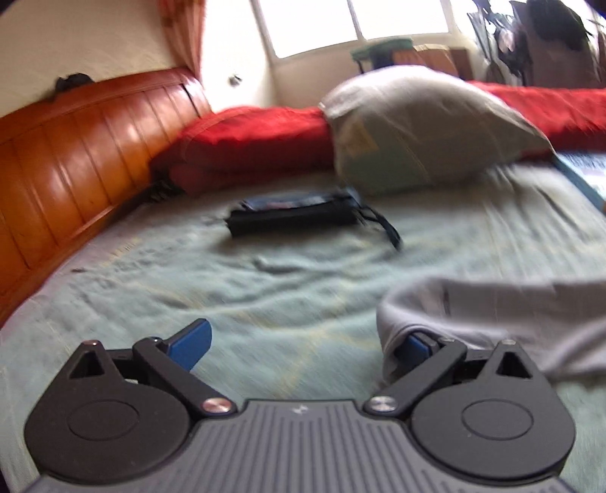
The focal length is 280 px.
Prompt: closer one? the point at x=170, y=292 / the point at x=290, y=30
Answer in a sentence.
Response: Out of the point at x=170, y=292 and the point at x=290, y=30, closest to the camera is the point at x=170, y=292.

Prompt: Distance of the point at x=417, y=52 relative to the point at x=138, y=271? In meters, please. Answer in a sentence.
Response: As the crow flies, the point at x=138, y=271 to the point at x=417, y=52 is 1.684 m.

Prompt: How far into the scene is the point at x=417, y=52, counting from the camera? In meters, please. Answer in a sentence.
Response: The z-distance from the camera to the point at x=417, y=52 is 1.190 m.

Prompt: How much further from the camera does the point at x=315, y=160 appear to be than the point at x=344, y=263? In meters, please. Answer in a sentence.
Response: In this image, the point at x=315, y=160 is behind the point at x=344, y=263 by roughly 0.324 m.

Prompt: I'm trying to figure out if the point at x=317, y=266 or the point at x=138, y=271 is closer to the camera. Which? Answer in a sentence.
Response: Of the point at x=317, y=266 and the point at x=138, y=271, nearest the camera position is the point at x=317, y=266.

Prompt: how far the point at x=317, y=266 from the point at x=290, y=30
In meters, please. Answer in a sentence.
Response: In the real scene, the point at x=317, y=266 and the point at x=290, y=30 are separated by 2.477 m, point to point.

